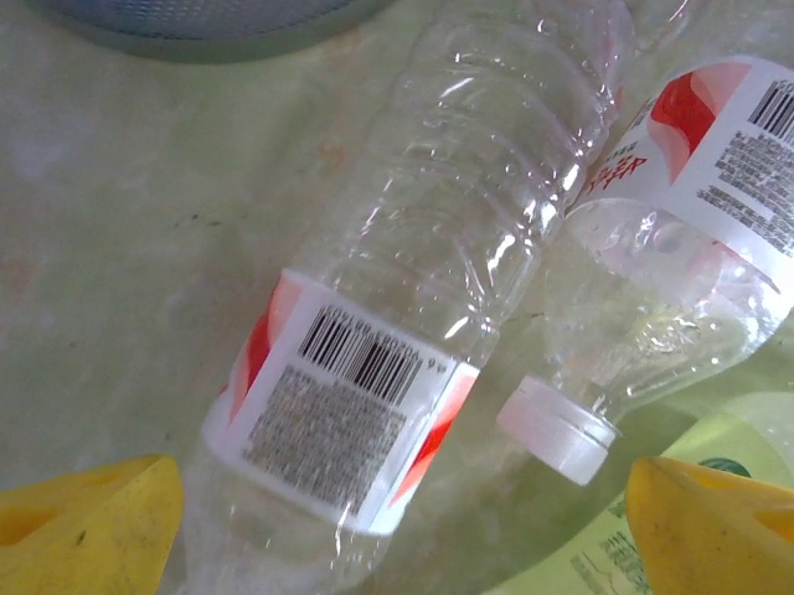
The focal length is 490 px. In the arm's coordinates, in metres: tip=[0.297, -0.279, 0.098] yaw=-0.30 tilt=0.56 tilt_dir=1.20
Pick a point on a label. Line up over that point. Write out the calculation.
Label: pixel (335, 412)
Spot straight below the gripper: (399, 424)
Gap right in the picture ~ -0.015 m
Gap up in the picture ~ 0.004 m
Picture right, in the arm's axes = (cos(yaw), sin(yaw)) = (cos(-0.30), sin(-0.30)) = (0.955, -0.296)
Picture up, in the arm's axes = (-sin(yaw), cos(yaw)) = (0.296, 0.955)
Move = gap right * picture right + gap up * picture up = -0.015 * (0.955, -0.296) + 0.004 * (0.296, 0.955) = (-0.013, 0.008) m
Goal = tip + move = (0.297, -0.279) + (-0.013, 0.008) = (0.284, -0.271) m
Length of the move = sqrt((-0.013)**2 + 0.008**2) = 0.015 m
Lined up to begin with (within 0.02 m)? 0.015 < 0.02, so yes
